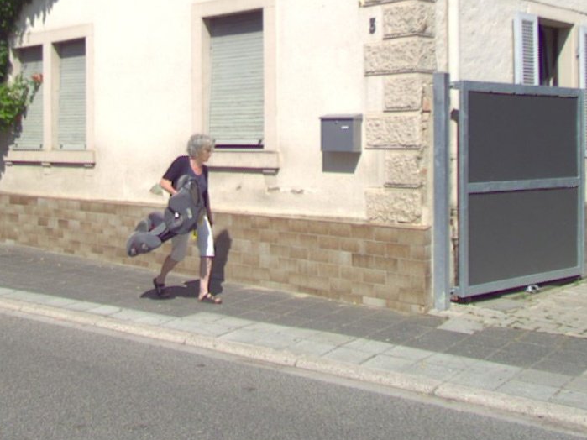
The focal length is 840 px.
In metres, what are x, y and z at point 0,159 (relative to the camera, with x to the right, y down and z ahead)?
(-4.25, -0.82, 11.70)

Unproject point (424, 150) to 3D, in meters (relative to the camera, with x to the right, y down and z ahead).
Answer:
(1.08, -0.57, 7.24)

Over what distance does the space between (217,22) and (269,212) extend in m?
2.12

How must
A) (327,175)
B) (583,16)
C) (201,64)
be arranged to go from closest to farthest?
(327,175), (201,64), (583,16)

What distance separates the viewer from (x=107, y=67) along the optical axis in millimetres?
9877

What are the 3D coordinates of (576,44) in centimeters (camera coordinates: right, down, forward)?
(307, -189, 958)

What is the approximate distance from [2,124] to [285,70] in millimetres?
5224

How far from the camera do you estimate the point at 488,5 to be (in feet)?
26.4

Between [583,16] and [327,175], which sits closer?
[327,175]

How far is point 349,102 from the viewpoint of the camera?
7664mm

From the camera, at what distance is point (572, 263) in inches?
338

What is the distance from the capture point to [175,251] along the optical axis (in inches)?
304

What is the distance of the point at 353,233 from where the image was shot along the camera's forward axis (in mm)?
7632

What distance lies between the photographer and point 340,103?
25.4 ft

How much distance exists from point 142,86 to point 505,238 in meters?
4.29

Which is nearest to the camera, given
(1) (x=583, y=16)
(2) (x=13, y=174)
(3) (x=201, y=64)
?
(3) (x=201, y=64)

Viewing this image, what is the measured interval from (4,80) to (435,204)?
7.04 meters

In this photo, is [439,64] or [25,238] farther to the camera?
[25,238]

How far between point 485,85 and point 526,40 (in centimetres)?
148

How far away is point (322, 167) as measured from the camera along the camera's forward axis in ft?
26.0

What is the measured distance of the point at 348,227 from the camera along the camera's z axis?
7686mm

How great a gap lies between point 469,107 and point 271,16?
206 cm

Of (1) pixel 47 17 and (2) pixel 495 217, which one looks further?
(1) pixel 47 17
